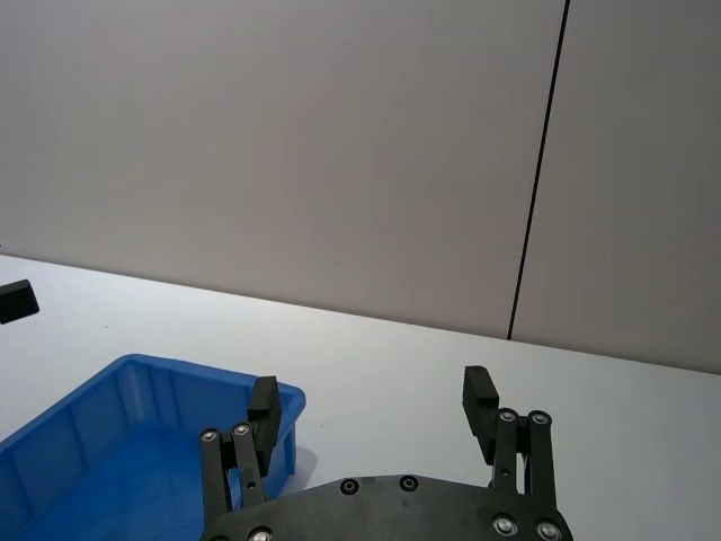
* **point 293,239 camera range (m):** 0.600
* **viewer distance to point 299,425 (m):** 0.419
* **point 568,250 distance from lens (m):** 0.502
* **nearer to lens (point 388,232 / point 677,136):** point 677,136
